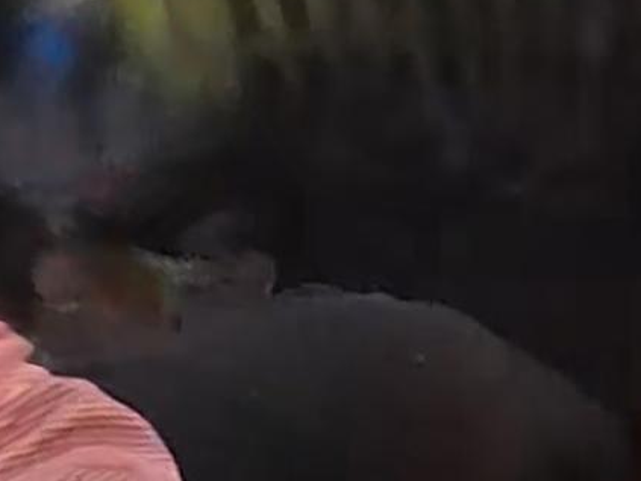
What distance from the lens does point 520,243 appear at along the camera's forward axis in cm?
87.0

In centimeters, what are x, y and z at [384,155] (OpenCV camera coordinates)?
(4.6, -6.0, 83.2)

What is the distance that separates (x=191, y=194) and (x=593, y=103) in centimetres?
29.5

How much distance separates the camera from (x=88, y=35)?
85.3cm

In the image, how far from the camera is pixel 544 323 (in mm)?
881

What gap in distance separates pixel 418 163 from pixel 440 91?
0.063 m

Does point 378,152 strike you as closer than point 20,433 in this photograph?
No

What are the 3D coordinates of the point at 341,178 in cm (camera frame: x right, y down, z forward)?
(1.7, -4.4, 84.0)

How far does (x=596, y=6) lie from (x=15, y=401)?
1.559 feet

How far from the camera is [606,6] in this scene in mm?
702

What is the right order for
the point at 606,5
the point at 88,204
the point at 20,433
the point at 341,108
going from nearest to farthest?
the point at 20,433 → the point at 606,5 → the point at 341,108 → the point at 88,204

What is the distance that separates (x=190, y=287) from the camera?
2.927ft

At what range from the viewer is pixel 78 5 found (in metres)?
0.840

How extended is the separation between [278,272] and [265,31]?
0.200 metres

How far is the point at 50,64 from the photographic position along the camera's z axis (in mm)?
869

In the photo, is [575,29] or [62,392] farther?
[575,29]

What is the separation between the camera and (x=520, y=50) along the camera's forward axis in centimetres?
76.2

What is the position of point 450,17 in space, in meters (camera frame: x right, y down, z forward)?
(0.083, -0.141, 0.743)

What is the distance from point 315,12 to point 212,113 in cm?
13.0

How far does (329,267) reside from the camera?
34.90 inches

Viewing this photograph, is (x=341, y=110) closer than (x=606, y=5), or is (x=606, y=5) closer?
(x=606, y=5)

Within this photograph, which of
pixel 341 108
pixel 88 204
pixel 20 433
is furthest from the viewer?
pixel 88 204

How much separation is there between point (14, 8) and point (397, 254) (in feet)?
1.022
